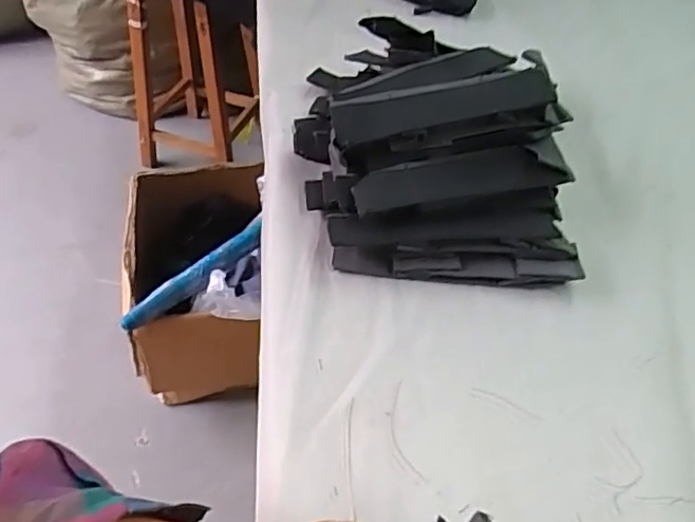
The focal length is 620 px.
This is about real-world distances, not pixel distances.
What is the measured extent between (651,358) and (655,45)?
0.75m

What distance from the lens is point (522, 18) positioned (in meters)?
0.93

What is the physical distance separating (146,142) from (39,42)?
68.3cm

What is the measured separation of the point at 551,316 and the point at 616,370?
6.1cm

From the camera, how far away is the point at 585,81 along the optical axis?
97.9 centimetres

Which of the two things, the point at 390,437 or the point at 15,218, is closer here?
the point at 390,437

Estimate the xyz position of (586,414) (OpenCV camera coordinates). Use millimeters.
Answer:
(167, 107, 433)

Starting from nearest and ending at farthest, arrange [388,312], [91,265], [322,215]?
[388,312] → [322,215] → [91,265]

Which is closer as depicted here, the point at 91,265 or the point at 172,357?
the point at 172,357

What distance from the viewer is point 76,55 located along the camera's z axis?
178.9 centimetres

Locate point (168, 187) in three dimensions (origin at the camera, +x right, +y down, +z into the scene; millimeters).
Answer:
(-377, -154, 1307)

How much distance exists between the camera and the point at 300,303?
1.586 feet

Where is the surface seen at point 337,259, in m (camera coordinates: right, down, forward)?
(-0.008, -0.001, 0.504)

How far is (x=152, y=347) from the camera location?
1.06 meters

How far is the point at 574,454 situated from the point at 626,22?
83.4cm

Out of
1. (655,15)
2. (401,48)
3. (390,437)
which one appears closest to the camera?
(390,437)

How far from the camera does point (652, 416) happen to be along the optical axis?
43.2 cm

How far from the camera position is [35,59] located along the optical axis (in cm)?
198.1

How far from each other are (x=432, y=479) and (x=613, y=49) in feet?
2.79

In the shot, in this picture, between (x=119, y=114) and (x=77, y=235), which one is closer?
(x=77, y=235)

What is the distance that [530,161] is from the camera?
529mm

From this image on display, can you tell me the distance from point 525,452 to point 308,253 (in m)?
0.23

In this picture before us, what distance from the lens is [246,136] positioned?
177.0 cm
